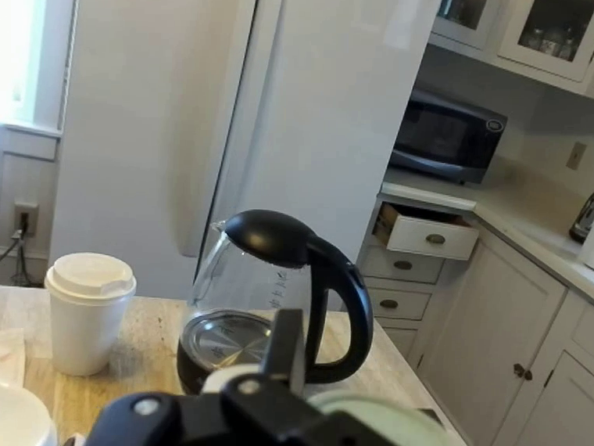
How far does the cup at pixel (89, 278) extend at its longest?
5.4 inches.
